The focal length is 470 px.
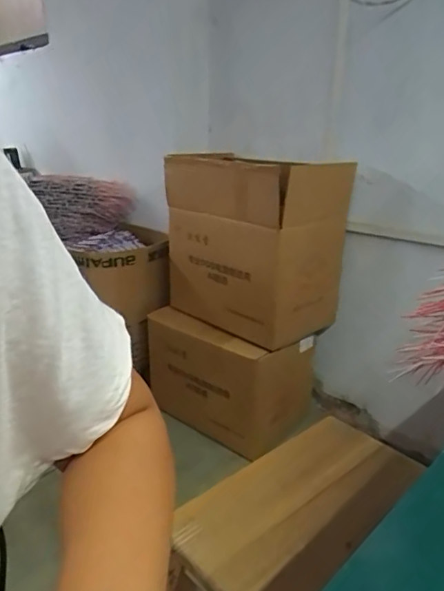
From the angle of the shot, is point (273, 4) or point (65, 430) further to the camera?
point (273, 4)

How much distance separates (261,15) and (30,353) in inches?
58.79

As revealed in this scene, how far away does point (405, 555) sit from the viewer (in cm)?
30.8

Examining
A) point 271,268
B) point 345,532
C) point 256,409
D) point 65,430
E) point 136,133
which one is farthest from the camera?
point 136,133

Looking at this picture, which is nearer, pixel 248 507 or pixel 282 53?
pixel 248 507

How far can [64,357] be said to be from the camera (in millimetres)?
268

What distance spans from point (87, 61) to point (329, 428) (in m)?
1.76

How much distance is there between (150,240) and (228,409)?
613 millimetres

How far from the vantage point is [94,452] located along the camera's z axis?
0.30 meters

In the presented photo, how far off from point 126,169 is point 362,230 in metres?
1.02

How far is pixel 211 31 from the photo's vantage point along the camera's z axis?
1.58m

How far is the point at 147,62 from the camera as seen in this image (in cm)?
177.3

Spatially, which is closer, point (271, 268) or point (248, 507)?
point (248, 507)

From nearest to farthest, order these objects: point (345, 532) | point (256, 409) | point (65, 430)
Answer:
1. point (65, 430)
2. point (345, 532)
3. point (256, 409)

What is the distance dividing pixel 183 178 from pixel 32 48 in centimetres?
113.8

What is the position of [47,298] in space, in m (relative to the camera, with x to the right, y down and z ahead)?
(-0.093, 0.002, 0.253)

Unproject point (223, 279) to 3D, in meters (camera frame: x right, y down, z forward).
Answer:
(0.005, -0.047, 1.381)

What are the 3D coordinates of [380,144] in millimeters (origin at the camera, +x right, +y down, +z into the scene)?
(383, -363, 1145)

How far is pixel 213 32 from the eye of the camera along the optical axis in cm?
158.2

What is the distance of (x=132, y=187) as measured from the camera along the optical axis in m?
1.90

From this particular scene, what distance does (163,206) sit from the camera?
1851 millimetres

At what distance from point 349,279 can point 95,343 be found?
4.226 feet

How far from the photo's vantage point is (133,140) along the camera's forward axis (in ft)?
6.18
